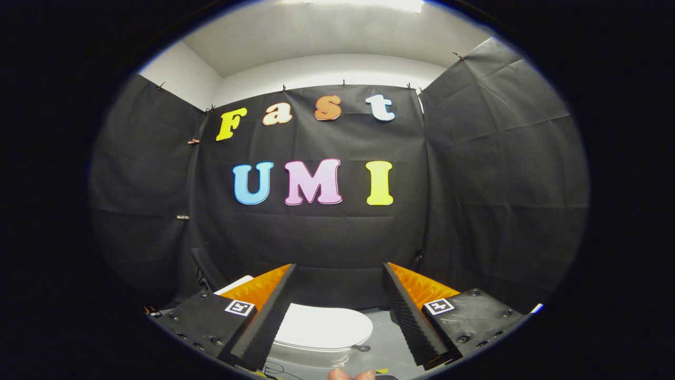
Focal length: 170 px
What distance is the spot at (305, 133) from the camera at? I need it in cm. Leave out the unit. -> 110
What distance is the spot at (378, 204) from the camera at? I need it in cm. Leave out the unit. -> 104
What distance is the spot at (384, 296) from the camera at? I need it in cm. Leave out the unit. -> 99
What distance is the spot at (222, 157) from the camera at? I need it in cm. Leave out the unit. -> 113
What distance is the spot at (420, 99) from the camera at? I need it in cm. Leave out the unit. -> 106
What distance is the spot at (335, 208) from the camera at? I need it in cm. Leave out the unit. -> 106
